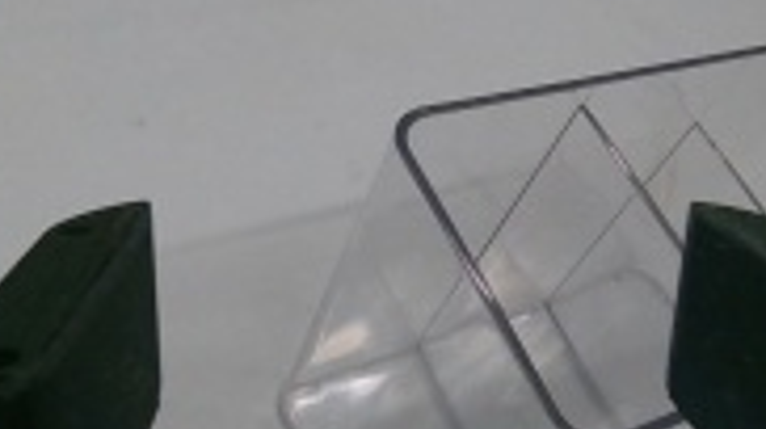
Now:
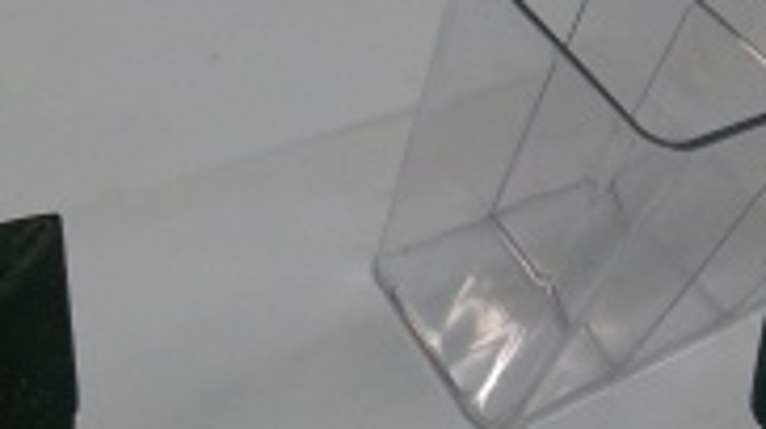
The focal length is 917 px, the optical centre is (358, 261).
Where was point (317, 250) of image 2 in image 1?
[221, 372]
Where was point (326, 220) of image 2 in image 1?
[235, 336]
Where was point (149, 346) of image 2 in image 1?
out of view
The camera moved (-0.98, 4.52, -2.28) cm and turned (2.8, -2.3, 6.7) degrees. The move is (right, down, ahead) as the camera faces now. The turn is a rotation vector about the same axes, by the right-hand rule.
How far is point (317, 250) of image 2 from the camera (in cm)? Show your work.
Same point in image 1: (221, 372)
Lens distortion: small
Corrected for the turn = (221, 372) rotated by (-2.8, 2.3, -6.7) degrees = (274, 430)
Shift in y = 430 - 250 = 180 px
Pixels from centre = 430 - 261 = 169 px
Depth = (focal length × move down - pixels from centre × move ahead) / shift = (917 × 4.52 - 169 × (-2.28)) / 180 = (4144.84 - (-385.32)) / 180 = 4530.16 / 180 = 25.2 cm
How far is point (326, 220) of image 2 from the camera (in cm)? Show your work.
Same point in image 1: (235, 336)
Lens distortion: small
Corrected for the turn = (235, 336) rotated by (-2.8, 2.3, -6.7) degrees = (284, 393)
Shift in y = 393 - 220 = 173 px
Pixels from centre = 393 - 261 = 132 px
Depth = (focal length × move down - pixels from centre × move ahead) / shift = (917 × 4.52 - 132 × (-2.28)) / 173 = (4144.84 - (-300.96)) / 173 = 4445.8 / 173 = 25.7 cm
